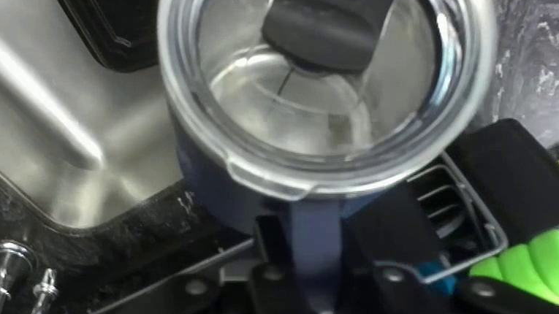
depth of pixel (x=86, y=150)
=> 54.5cm
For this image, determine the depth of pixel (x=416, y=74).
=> 16.1cm
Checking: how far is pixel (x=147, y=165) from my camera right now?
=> 53.6cm
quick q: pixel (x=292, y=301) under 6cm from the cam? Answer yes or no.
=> no
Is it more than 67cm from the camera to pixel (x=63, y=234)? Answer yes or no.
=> no
